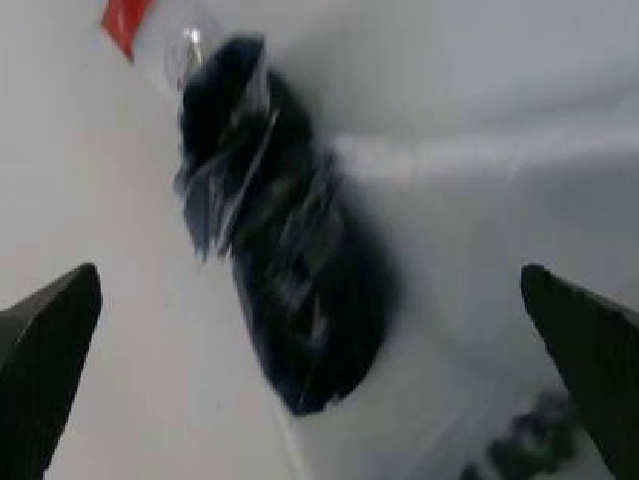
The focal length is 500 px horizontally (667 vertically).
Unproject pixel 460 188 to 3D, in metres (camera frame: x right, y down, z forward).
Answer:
(0.046, -0.013, 0.174)

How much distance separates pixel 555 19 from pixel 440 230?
0.060 meters

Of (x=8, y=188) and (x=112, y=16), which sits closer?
(x=112, y=16)

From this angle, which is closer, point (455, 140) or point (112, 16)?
point (455, 140)

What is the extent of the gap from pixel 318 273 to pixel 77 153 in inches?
7.37

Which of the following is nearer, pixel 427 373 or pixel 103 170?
pixel 427 373

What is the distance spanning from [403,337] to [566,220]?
67mm

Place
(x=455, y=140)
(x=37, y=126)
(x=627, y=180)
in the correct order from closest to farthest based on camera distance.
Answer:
(x=627, y=180) < (x=455, y=140) < (x=37, y=126)

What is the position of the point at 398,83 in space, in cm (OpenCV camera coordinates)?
(2.9, -4.4, 19.5)

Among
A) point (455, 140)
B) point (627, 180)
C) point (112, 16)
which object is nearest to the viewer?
point (627, 180)

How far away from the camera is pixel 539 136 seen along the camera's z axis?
0.160m

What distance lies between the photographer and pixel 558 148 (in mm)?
154

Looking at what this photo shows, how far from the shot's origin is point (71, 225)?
32.4 cm

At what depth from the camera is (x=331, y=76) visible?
0.207 m

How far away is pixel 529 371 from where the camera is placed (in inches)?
7.27

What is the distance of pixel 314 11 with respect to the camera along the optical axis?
20.4 cm

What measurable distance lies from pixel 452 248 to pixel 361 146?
4.5 centimetres

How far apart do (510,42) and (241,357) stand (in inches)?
7.10

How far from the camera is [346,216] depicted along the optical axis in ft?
0.663

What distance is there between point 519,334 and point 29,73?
299 millimetres

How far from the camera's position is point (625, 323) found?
0.314 feet

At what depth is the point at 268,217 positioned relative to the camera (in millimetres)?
205

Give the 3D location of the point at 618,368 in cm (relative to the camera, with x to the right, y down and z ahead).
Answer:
(5.4, 1.8, 9.7)
